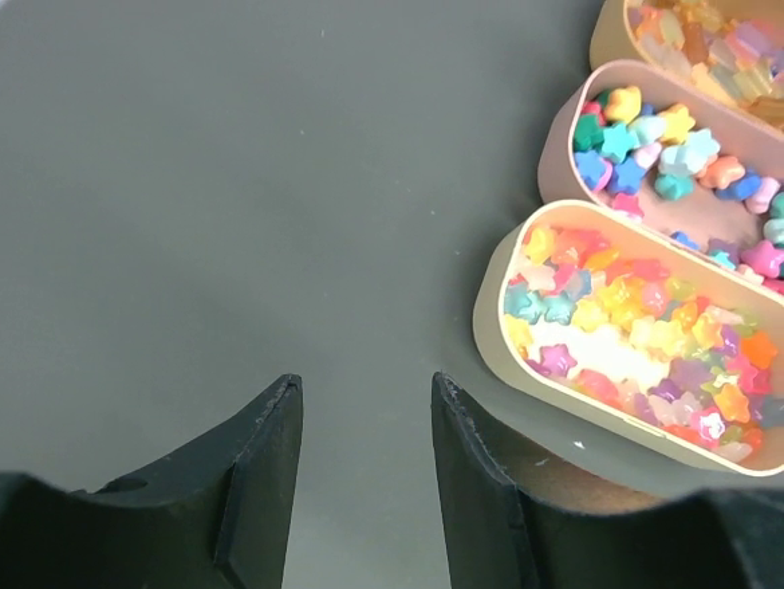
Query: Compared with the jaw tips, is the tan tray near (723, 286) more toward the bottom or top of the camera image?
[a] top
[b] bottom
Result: a
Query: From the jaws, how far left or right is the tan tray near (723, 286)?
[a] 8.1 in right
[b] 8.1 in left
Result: a
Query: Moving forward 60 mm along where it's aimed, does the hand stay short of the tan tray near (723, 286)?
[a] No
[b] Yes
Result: b
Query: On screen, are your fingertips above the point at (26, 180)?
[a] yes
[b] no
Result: b
